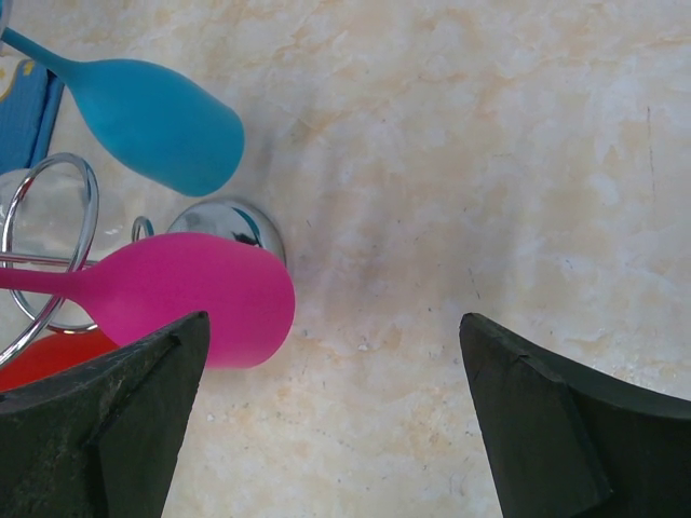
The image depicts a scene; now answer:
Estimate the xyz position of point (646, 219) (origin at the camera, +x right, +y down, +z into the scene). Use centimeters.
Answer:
(20.1, -2.9, 27.9)

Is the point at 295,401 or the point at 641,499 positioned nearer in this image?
the point at 641,499

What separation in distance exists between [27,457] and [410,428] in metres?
0.29

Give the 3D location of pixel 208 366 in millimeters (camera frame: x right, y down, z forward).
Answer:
(-78, 59, 240)

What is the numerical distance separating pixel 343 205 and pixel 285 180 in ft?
0.22

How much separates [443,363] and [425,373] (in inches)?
0.63

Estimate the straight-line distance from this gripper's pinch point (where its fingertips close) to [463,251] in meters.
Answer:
0.20

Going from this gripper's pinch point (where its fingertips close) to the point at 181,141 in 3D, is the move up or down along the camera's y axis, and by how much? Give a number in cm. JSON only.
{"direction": "up", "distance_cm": 10.1}

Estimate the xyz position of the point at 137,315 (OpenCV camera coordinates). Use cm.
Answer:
(-9.6, 2.4, 19.3)

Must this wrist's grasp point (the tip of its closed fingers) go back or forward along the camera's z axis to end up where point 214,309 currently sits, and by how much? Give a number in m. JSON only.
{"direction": "forward", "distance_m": 0.064}

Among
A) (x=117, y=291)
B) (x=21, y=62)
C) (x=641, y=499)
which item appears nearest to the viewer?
(x=641, y=499)

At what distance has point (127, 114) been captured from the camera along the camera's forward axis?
0.844 feet

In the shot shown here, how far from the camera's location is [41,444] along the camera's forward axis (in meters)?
0.07

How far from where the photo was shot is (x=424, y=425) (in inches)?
12.59

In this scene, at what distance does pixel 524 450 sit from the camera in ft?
0.33

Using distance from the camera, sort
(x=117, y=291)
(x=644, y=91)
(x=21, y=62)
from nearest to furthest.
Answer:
(x=117, y=291) → (x=644, y=91) → (x=21, y=62)

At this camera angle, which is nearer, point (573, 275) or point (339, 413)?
point (573, 275)

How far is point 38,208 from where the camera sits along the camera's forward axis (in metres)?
0.27

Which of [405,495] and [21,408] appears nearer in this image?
[21,408]

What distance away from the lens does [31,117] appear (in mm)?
541

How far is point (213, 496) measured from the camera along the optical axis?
38.7 cm

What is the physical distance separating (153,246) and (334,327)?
0.611 ft

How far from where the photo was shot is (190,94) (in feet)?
0.92

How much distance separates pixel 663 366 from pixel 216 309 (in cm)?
27.6

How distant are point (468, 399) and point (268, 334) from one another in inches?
6.26

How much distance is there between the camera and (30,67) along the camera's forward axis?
54.4 cm

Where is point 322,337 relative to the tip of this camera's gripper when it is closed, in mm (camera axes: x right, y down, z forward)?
(-16, 44, 213)
